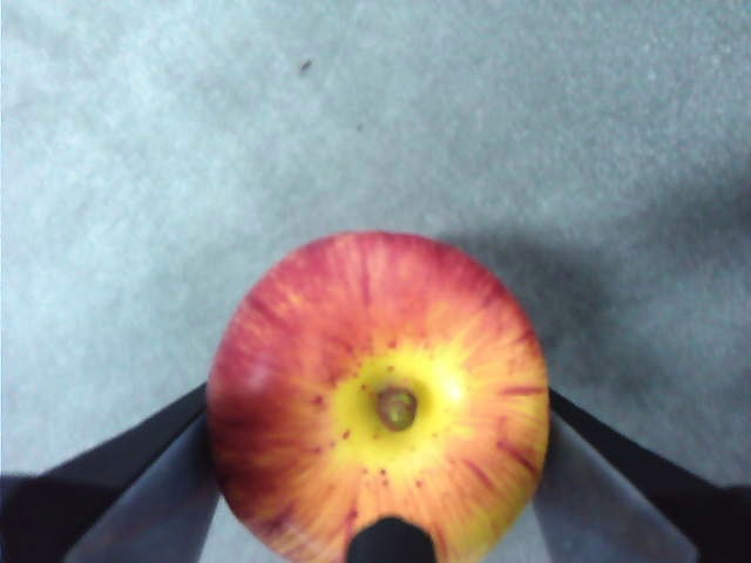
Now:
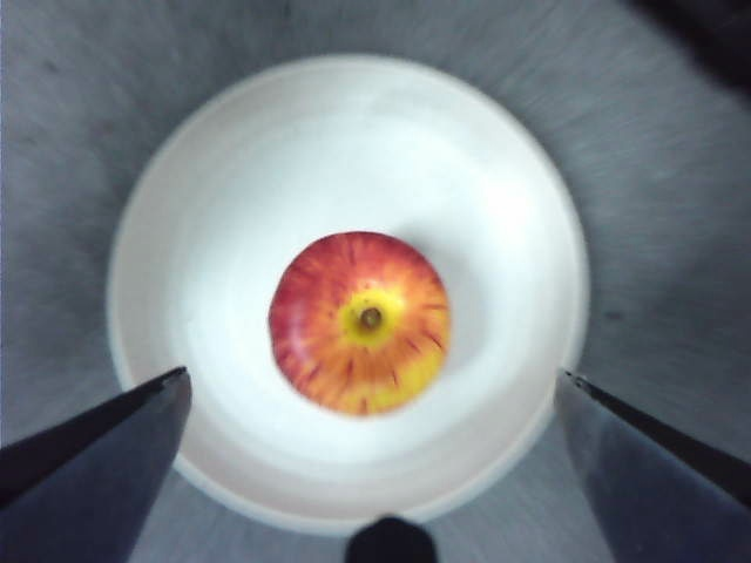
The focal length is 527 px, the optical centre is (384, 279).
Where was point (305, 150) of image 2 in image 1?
out of view
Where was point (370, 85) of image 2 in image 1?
out of view
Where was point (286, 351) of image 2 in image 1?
moved
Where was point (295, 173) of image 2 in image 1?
out of view
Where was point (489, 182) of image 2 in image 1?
out of view
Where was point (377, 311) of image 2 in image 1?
moved
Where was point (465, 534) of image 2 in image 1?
out of view
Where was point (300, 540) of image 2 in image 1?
out of view
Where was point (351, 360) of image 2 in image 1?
moved
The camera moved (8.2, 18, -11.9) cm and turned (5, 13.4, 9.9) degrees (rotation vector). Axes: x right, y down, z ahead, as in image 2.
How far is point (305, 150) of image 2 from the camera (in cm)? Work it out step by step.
In image 1: out of view, so can't triangulate
Estimated depth ≈ 24.6 cm
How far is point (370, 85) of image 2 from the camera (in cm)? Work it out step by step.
In image 1: out of view, so can't triangulate
Estimated depth ≈ 23.6 cm
